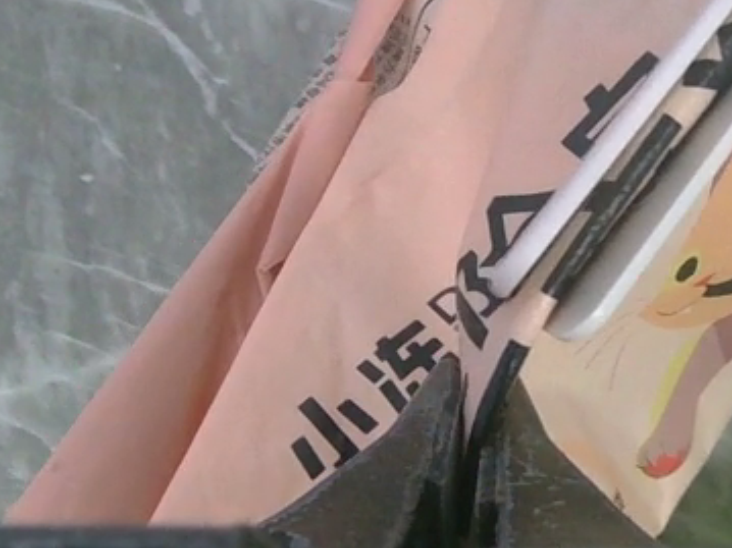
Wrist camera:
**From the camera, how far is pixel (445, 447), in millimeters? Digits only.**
105

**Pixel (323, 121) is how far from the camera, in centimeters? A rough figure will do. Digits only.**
18

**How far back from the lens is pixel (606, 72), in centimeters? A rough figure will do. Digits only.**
12

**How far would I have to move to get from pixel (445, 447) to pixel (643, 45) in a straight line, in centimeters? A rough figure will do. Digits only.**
6

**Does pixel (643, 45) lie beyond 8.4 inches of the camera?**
No

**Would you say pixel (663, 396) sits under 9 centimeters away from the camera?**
No

